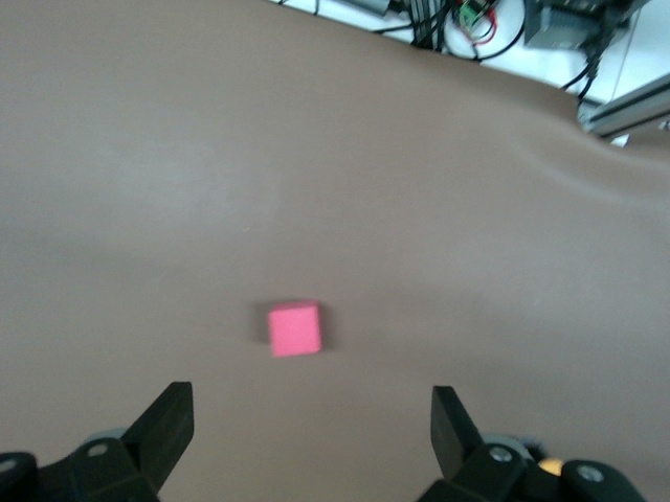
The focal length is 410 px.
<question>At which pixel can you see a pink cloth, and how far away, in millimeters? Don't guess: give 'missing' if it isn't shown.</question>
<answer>missing</answer>
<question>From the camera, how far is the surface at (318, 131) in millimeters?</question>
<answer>570 mm</answer>
